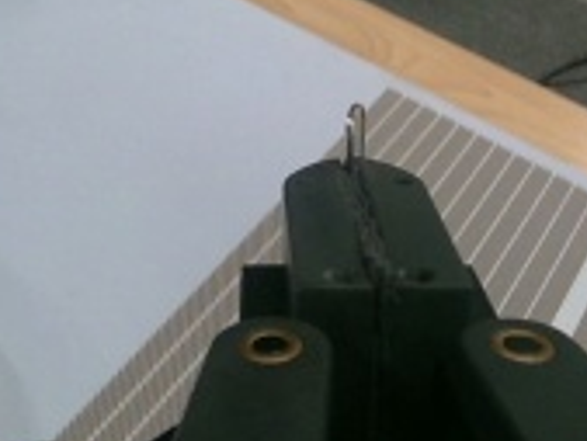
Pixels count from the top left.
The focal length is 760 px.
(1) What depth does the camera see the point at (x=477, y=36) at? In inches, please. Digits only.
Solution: 60.2
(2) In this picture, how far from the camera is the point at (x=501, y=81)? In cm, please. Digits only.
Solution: 51.9
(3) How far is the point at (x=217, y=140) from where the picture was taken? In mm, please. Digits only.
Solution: 436
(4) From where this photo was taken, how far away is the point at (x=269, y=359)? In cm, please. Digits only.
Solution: 7.1
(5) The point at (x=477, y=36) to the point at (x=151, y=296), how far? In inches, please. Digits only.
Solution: 51.5
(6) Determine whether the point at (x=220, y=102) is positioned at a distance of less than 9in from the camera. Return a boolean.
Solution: false
